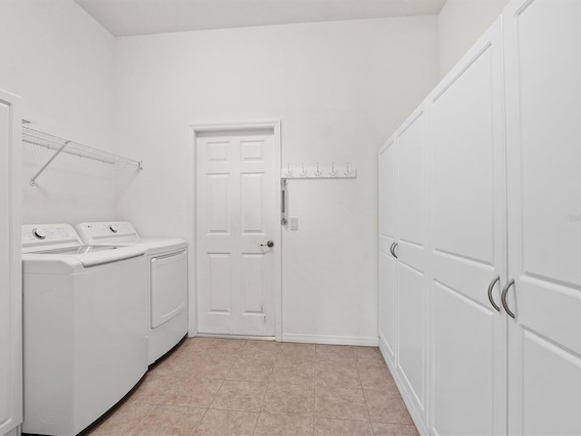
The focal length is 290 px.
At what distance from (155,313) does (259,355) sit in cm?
93

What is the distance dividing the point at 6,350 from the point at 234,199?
1.89 meters

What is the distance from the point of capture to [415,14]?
2.61 m

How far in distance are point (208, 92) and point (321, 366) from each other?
2.66 m

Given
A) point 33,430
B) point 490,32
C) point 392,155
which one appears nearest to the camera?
point 490,32

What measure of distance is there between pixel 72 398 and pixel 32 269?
677mm

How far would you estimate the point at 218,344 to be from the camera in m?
2.64

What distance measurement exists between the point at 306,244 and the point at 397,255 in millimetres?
930

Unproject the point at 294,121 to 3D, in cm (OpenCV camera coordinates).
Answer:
(3, -91, 269)

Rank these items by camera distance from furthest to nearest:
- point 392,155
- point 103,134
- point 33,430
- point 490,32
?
point 103,134 > point 392,155 > point 33,430 > point 490,32

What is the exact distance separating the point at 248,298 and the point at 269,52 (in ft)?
7.76

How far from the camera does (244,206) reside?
281cm

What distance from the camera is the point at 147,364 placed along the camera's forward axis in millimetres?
2068

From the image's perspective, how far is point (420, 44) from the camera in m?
2.63

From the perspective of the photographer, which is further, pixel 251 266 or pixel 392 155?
pixel 251 266

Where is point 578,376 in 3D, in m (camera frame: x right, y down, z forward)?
(0.61, 0.34, 0.64)

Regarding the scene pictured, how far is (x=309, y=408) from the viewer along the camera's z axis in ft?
5.76

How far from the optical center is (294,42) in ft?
8.82

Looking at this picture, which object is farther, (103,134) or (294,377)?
(103,134)

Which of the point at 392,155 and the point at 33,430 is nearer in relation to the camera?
the point at 33,430

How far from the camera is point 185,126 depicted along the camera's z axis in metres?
2.78

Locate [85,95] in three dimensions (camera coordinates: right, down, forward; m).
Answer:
(-1.84, -1.09, 2.48)

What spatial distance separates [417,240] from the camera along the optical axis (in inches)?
61.7
